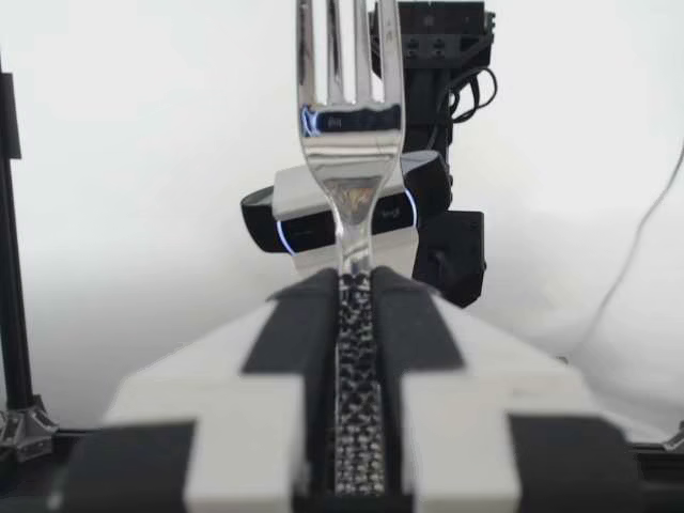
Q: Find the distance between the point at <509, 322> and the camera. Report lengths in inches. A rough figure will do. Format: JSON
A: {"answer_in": 34}
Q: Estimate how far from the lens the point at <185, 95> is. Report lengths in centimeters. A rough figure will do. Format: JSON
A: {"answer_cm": 80}
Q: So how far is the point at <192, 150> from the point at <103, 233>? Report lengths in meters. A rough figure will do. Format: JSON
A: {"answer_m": 0.15}
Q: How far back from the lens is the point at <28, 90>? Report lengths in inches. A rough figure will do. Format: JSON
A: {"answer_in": 31}
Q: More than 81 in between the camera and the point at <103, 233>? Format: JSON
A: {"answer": false}
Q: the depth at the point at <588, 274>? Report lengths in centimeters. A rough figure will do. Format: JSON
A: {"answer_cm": 84}
